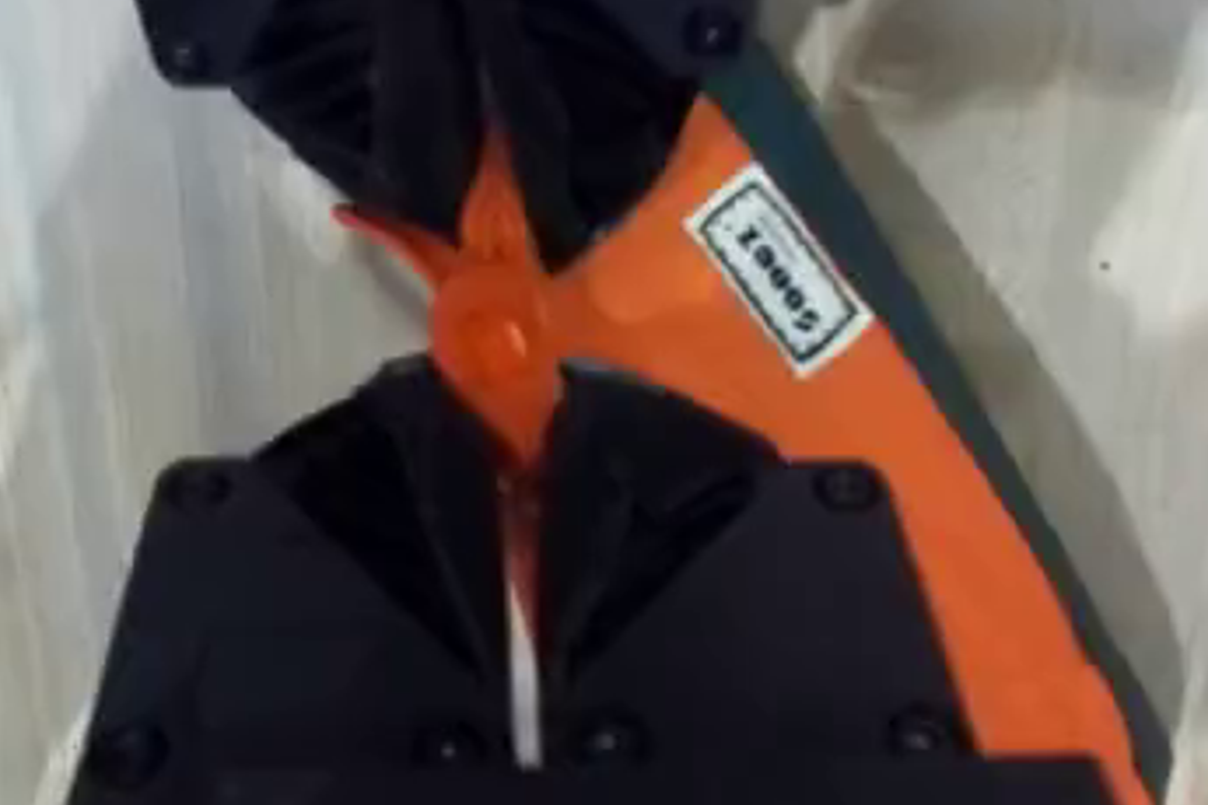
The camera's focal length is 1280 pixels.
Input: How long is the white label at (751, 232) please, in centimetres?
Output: I'd put the white label at (751, 232) at 3.7 centimetres.
